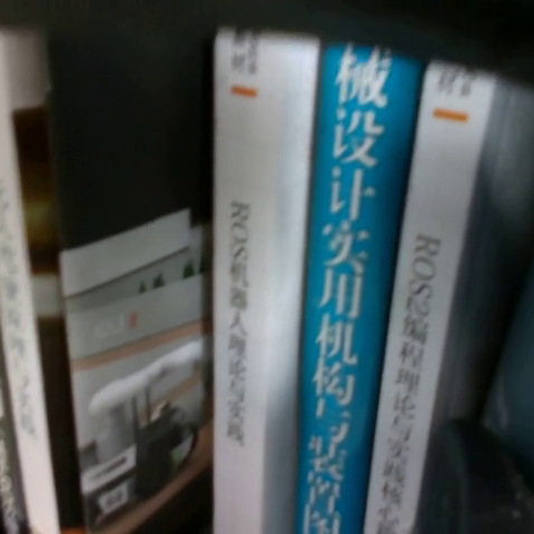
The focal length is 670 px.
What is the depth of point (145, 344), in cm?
15.9
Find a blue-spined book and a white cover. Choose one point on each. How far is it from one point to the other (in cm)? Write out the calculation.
Blue-spined book: pixel (368, 86), depth ≈ 12.3 cm
White cover: pixel (450, 144), depth ≈ 11.7 cm
Offset in the image plane ≈ 1.8 cm
Depth offset = 12.3 - 11.7 = 0.6 cm
Total distance = √(offset in the image plane² + depth offset²) = √(1.8² + 0.6²) = 1.9 cm
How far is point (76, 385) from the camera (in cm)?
14.6
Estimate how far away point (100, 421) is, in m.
0.156
